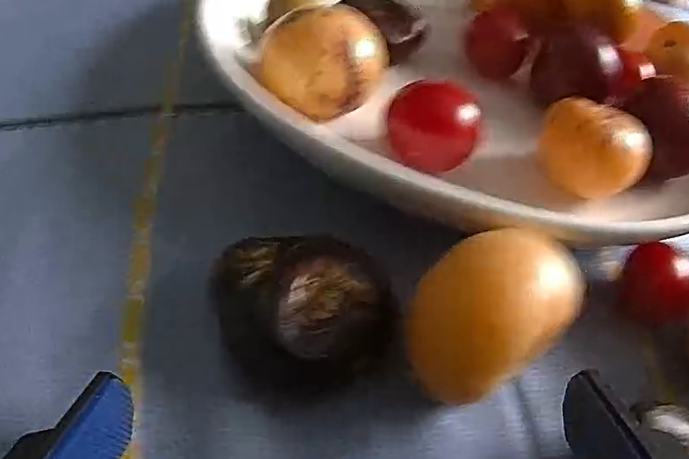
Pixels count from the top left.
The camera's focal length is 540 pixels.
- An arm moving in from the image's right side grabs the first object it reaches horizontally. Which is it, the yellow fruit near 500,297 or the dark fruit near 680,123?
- The dark fruit.
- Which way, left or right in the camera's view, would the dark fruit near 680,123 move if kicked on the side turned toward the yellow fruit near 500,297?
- Right.
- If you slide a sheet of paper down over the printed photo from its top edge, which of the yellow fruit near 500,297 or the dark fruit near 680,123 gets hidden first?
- The dark fruit.
